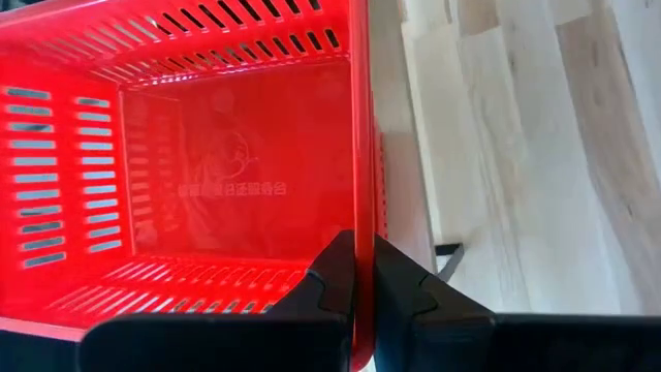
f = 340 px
Operator: Compared to pixel (x=368, y=265), how much farther from the lens is pixel (x=225, y=54)? A rough figure will do.
Robot: ~0.09m
Operator: What's the distance to pixel (x=278, y=205) from the camera position? A rough figure will do.
Robot: ~0.18m
Operator: Distance of pixel (x=442, y=18) from the lens? A rough figure will do.
Robot: ~0.37m
